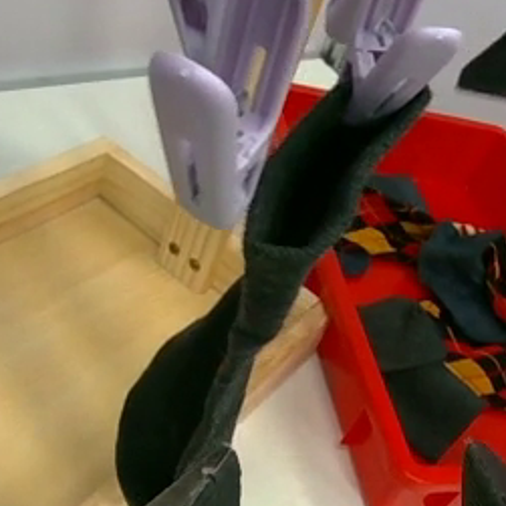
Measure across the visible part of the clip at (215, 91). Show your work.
Actual size ≈ 2.5 cm
Edges: (152, 87), (285, 96)
Size in pixels = √((285 - 152)² + (96 - 87)²) = 133 px
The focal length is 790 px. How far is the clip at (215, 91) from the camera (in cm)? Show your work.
Depth = focal length · actual size / size in pixels = 790 · 2.5 / 133 = 14.8 cm
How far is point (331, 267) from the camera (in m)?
0.59
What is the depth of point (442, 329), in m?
0.68
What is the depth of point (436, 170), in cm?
86.2
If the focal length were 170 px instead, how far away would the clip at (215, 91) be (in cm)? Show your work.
Depth = focal length · actual size / size in pixels = 170 · 2.5 / 133 = 3.2 cm
